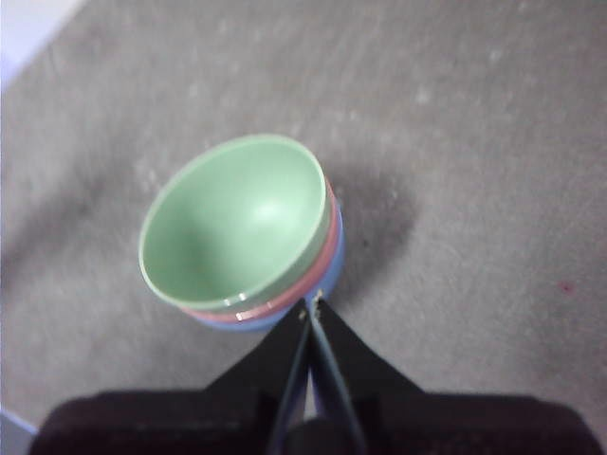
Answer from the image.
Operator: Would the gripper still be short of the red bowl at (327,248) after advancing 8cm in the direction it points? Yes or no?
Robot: yes
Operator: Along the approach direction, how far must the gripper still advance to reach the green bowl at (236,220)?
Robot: The forward offset of the green bowl at (236,220) from the gripper's fingertips along the approach axis is 24.7cm.
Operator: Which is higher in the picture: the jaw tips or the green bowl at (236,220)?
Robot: In the picture, the green bowl at (236,220) appears higher than the jaw tips.
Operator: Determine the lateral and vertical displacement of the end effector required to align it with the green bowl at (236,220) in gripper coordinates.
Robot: To center the green bowl at (236,220) on the tool axis, the gripper moves 6.7cm to the left and 6.3cm down.
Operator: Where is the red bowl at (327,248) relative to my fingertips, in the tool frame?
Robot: In the tool frame, the offset from the fingertips to the red bowl at (327,248) is 1.2cm to the right, 5.2cm down and 16.1cm forward.
